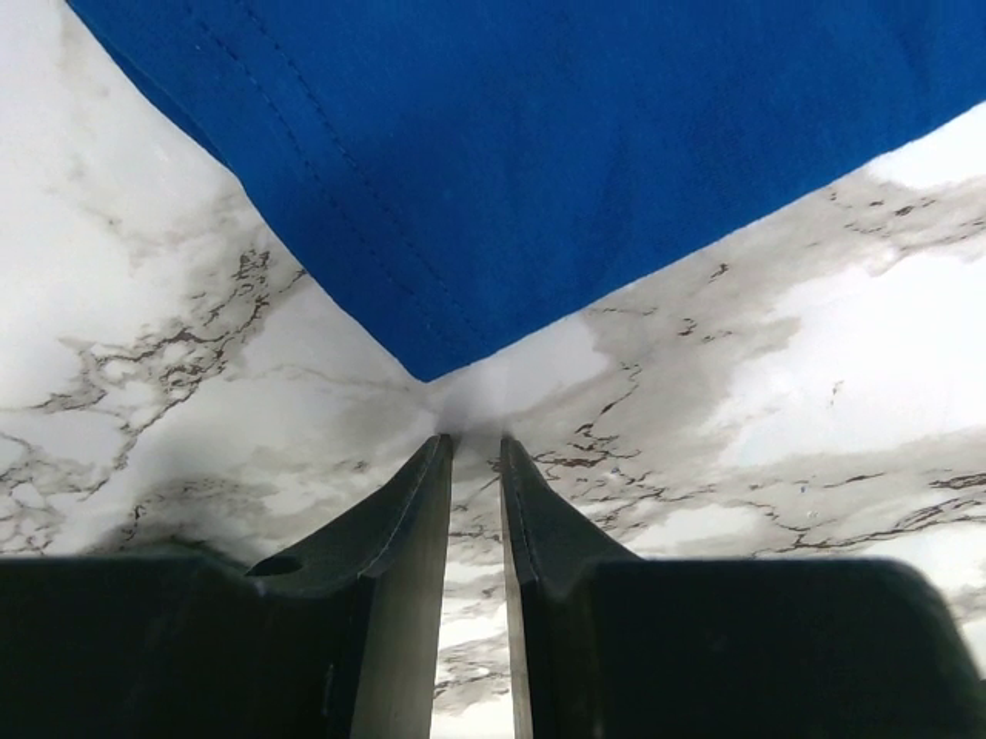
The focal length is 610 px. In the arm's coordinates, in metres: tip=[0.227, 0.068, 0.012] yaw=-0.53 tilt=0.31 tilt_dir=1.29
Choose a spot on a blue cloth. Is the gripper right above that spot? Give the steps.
Blue cloth: pixel (473, 165)
Where the gripper would land: (472, 447)
Offset right in the image ≈ 0.003 m
Offset up in the image ≈ 0.070 m
Image right, in the arm's axes = (cos(yaw), sin(yaw)) = (cos(-0.53), sin(-0.53)) = (0.863, -0.506)
Image up, in the arm's axes = (-sin(yaw), cos(yaw)) = (0.506, 0.863)
Move = offset right * image right + offset up * image up = 0.003 * (0.863, -0.506) + 0.070 * (0.506, 0.863) = (0.038, 0.059) m
Target = tip + move = (0.227, 0.068) + (0.038, 0.059) = (0.265, 0.127) m
Distance to move = sqrt(0.038^2 + 0.059^2) = 0.070 m
Lined up (within 0.02 m)? 0.070 >= 0.02, so no
